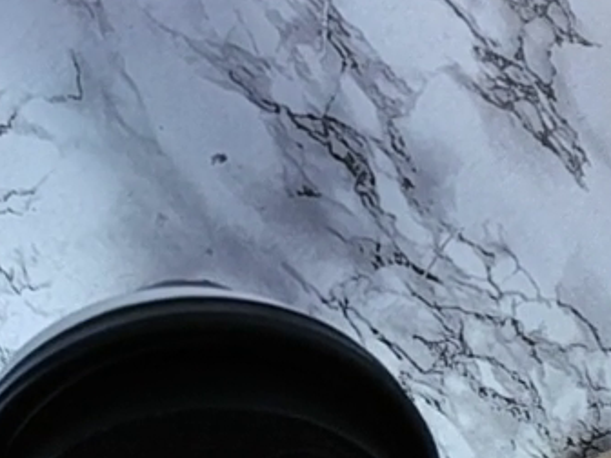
Quick one: depth of the spot at pixel (473, 368)?
A: 0.066m
B: 0.123m
C: 0.434m
D: 0.231m
=> D
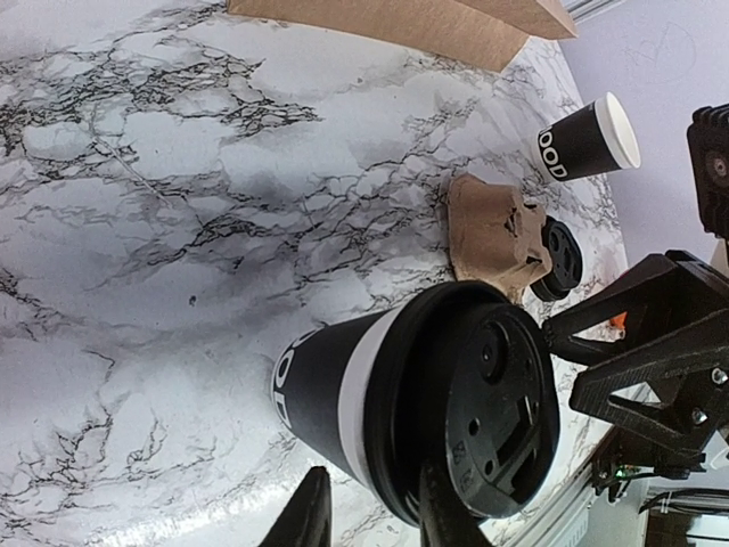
Quick one: depth of the spot at pixel (265, 15)?
A: 0.221m
B: 0.117m
=> A
